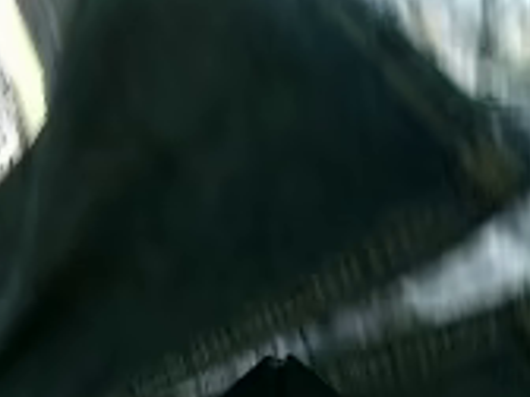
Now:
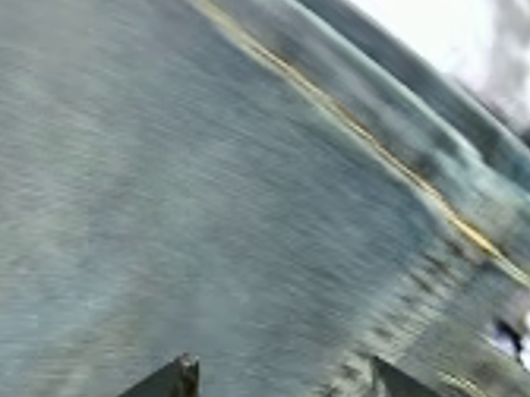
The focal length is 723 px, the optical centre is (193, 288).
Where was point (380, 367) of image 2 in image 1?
on the gripper
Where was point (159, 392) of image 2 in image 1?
on the gripper
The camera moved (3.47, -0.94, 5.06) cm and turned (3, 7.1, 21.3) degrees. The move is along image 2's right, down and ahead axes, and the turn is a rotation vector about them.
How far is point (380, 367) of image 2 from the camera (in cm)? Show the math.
Match in image 1: it moves with the camera, so can't triangulate
Depth: about 15.5 cm
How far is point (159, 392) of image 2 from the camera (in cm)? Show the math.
Match in image 1: it moves with the camera, so can't triangulate
Depth: about 14.1 cm
